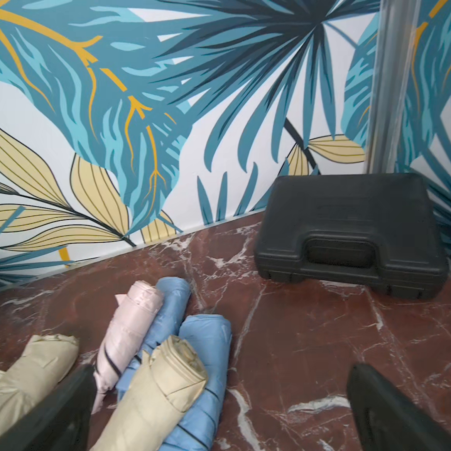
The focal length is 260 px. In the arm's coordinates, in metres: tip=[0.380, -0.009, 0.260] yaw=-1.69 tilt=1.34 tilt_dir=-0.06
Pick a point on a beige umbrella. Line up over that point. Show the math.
Beige umbrella: at (169, 381)
Going straight down, the gripper lands: below the picture
Offset right in the picture: about -0.104 m
Offset up in the picture: about 0.071 m
Picture right, in the arm's axes = (cos(yaw), sin(yaw)) = (cos(-1.69), sin(-1.69)) = (-0.119, -0.993)
Picture up, in the arm's axes = (-sin(yaw), cos(yaw)) = (0.993, -0.119)
Move = offset right * picture right + offset up * picture up = -0.104 * (-0.119, -0.993) + 0.071 * (0.993, -0.119) = (0.083, 0.095) m
New position = tip + move = (0.380, -0.009) + (0.083, 0.095) = (0.463, 0.086) m
Distance to move = sqrt(0.083^2 + 0.095^2) = 0.126 m
Lined up before moving (within 0.02 m)? 0.126 >= 0.02, so no
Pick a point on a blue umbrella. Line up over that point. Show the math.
Blue umbrella: at (205, 330)
Going straight down, the gripper lands: below the picture
Offset right in the picture: about -0.078 m
Offset up in the picture: about 0.140 m
Picture right, in the arm's axes = (cos(yaw), sin(yaw)) = (cos(-1.69), sin(-1.69)) = (-0.119, -0.993)
Picture up, in the arm's axes = (-sin(yaw), cos(yaw)) = (0.993, -0.119)
Move = offset right * picture right + offset up * picture up = -0.078 * (-0.119, -0.993) + 0.140 * (0.993, -0.119) = (0.148, 0.061) m
New position = tip + move = (0.380, -0.009) + (0.148, 0.061) = (0.528, 0.052) m
Distance to move = sqrt(0.148^2 + 0.061^2) = 0.160 m
Lined up before moving (within 0.02 m)? 0.160 >= 0.02, so no
